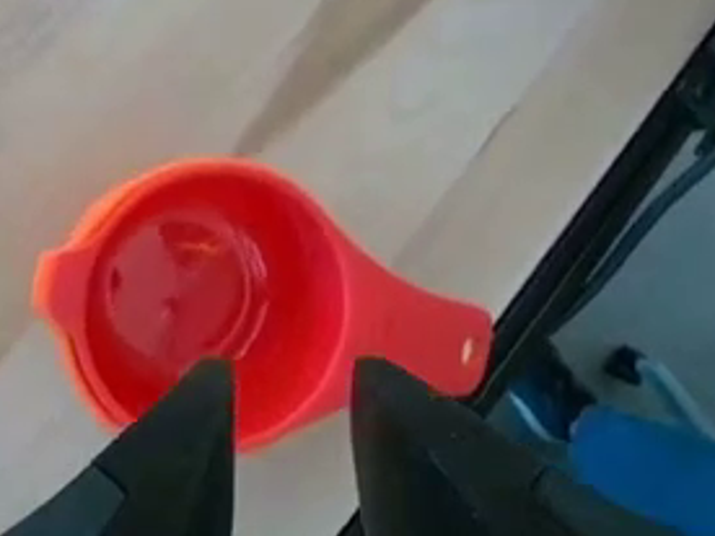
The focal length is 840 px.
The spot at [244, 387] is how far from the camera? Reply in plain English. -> The depth of the spot at [244, 387] is 0.255 meters.
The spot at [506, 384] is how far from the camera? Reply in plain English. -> The depth of the spot at [506, 384] is 0.343 meters.
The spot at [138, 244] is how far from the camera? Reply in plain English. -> The depth of the spot at [138, 244] is 0.259 meters.
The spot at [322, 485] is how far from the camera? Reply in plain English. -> The depth of the spot at [322, 485] is 0.312 meters.
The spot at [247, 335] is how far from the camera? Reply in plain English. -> The depth of the spot at [247, 335] is 0.271 meters.
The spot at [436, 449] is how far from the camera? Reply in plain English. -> The depth of the spot at [436, 449] is 0.080 meters.
